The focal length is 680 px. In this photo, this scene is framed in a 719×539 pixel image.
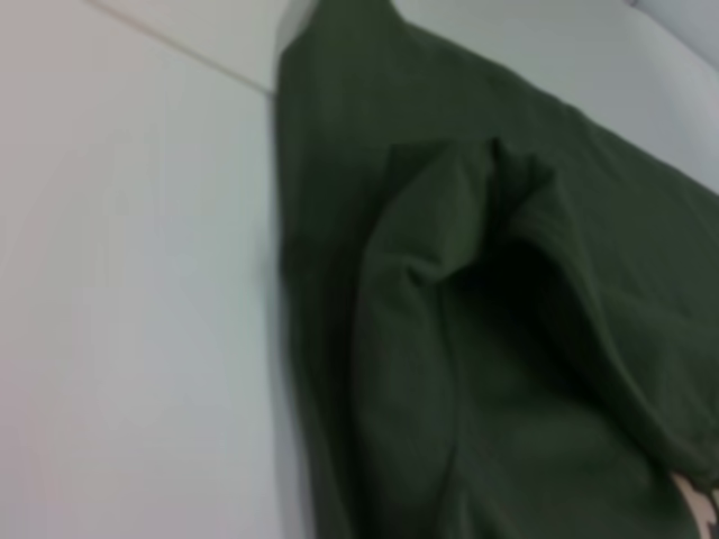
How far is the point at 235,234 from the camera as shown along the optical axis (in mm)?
245

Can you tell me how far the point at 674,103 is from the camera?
27.58 inches

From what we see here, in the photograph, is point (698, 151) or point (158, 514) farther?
point (698, 151)

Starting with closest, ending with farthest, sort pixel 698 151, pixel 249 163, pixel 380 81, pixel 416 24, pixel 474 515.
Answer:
pixel 474 515, pixel 249 163, pixel 380 81, pixel 416 24, pixel 698 151

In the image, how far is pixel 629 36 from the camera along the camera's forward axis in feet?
2.463

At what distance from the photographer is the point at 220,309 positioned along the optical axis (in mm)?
221

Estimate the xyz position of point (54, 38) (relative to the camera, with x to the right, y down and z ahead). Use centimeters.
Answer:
(-10.7, -8.5, 24.9)

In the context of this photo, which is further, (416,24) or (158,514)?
(416,24)

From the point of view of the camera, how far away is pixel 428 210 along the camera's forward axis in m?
0.299

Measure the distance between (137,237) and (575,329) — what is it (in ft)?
0.641

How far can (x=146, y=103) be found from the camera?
0.843 ft

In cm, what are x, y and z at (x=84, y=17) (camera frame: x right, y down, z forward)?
(-10.2, -9.9, 26.5)

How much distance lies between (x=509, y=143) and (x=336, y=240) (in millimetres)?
184

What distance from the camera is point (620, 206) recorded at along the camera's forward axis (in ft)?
1.516

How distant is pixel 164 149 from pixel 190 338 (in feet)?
0.257

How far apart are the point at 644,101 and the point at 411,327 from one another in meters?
0.493

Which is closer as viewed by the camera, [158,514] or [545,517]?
[158,514]

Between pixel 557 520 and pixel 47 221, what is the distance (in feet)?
0.662

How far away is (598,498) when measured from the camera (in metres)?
0.275

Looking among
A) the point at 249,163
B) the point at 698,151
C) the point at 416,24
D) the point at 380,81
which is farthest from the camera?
the point at 698,151

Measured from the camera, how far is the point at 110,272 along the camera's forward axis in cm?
20.6

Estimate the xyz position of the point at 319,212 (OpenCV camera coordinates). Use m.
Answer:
(-0.013, -0.025, 0.277)

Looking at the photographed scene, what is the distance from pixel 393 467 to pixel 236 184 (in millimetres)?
119
